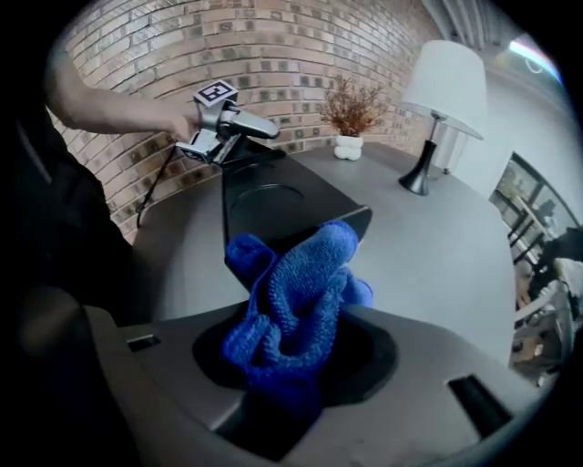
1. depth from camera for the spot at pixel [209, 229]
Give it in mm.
236 millimeters.
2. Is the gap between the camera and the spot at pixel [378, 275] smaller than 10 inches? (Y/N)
Y.
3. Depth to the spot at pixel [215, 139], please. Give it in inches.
7.6 inches.
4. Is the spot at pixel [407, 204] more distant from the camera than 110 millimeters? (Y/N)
Y.
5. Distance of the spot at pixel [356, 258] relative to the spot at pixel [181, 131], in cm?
35.8 centimeters.
